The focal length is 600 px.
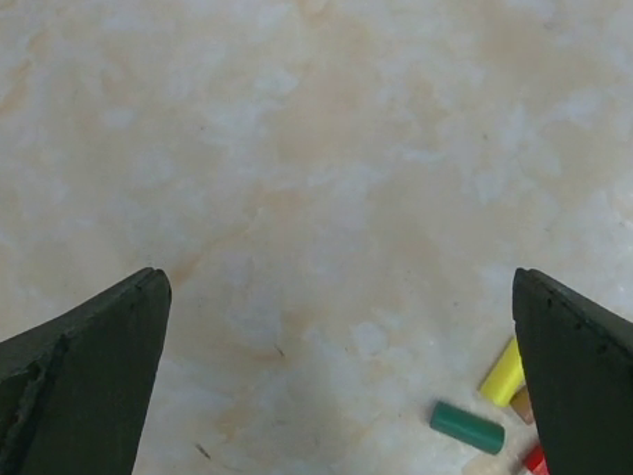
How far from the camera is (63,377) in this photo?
0.314 ft

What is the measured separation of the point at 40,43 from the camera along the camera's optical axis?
309 millimetres

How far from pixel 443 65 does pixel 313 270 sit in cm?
11.6

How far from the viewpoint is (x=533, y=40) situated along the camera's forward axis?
27.9 centimetres

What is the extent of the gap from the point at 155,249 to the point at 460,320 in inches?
5.75

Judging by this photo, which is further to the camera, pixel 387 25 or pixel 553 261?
pixel 387 25

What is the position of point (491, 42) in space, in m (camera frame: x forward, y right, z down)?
(0.281, 0.084, -0.094)

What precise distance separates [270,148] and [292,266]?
2.27 inches

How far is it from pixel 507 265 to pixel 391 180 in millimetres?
65

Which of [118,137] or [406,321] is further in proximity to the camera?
[118,137]

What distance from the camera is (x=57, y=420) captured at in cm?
9.4

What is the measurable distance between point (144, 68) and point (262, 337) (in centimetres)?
14.6

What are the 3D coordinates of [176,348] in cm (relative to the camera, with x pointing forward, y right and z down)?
(28.2, -6.5, 5.1)

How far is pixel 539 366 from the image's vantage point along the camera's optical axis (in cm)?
12.8

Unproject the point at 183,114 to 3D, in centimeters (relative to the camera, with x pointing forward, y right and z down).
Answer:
(29.5, -6.5, -6.1)

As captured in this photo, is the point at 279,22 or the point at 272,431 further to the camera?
the point at 279,22

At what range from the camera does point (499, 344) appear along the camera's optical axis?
0.265m

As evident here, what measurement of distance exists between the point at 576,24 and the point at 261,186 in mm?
171

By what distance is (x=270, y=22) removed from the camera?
0.295m

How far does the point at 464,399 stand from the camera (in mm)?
264

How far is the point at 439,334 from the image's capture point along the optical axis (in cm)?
26.9
